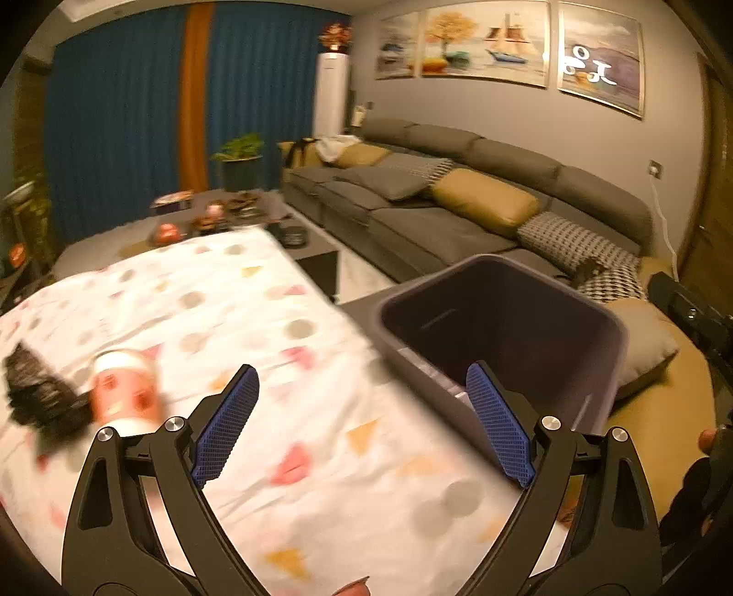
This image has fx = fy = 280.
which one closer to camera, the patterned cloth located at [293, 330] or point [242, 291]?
patterned cloth located at [293, 330]
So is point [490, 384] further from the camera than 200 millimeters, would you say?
no
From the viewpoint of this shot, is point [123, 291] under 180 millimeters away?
no
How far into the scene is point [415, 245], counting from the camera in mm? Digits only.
1278
